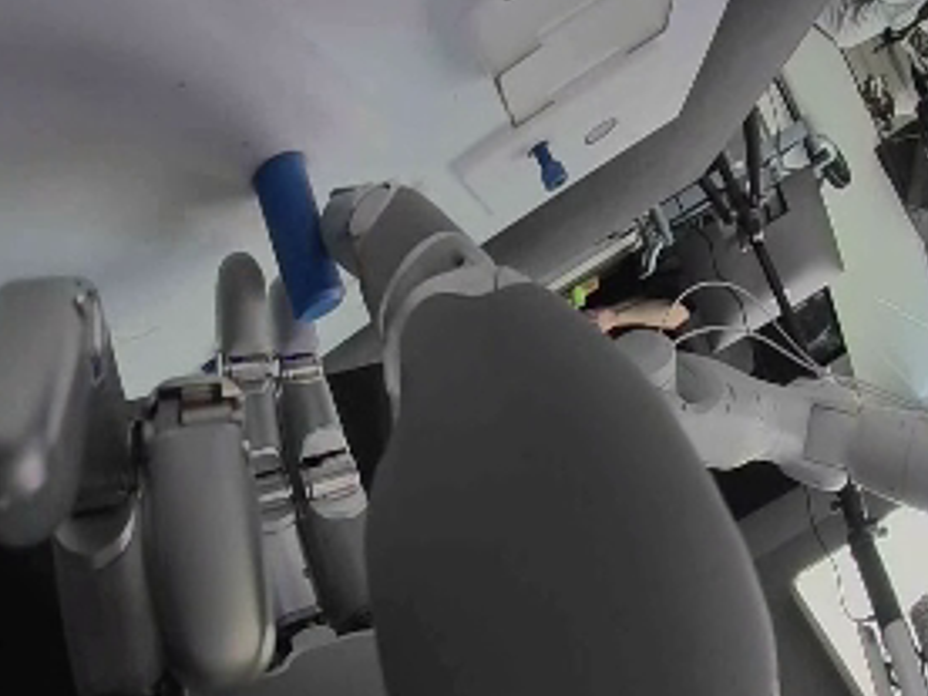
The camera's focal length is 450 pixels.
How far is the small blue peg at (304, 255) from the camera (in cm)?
11.5
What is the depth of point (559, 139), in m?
0.222
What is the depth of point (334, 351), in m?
0.458
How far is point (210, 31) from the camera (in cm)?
8.5
